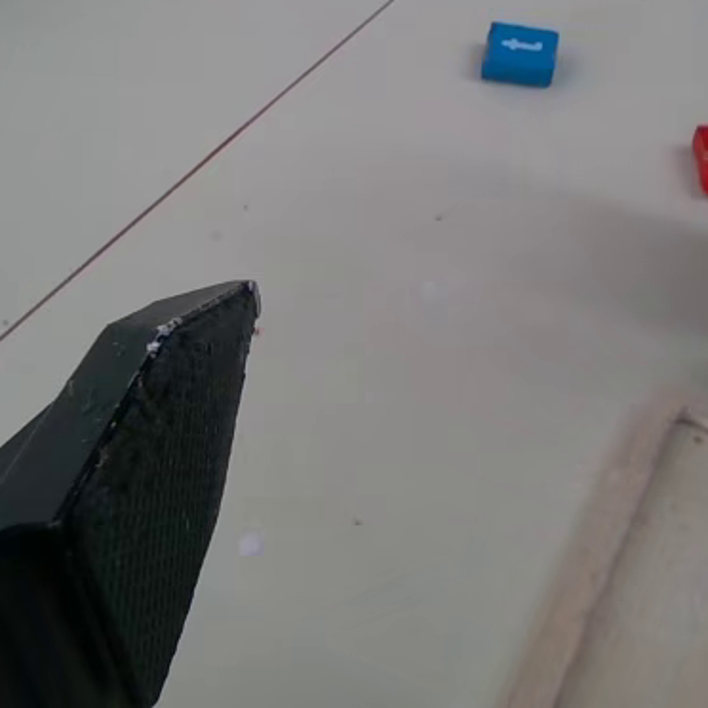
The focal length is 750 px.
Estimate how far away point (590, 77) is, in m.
0.306
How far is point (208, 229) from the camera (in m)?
0.234
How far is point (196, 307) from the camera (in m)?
0.083
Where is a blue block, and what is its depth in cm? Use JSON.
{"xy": [520, 56], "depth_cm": 29.6}
